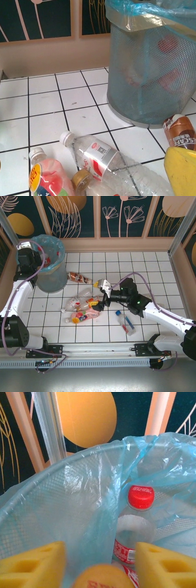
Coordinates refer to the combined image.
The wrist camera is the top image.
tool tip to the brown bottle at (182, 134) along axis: 21.0 centimetres
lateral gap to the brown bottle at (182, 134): 21.7 centimetres right
